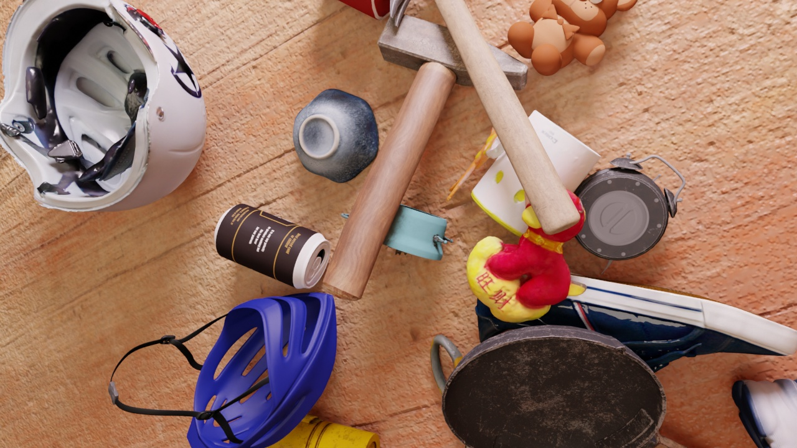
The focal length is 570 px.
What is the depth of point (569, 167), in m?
0.533
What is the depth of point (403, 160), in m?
0.561
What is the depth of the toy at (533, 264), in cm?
52.3
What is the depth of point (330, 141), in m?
0.631
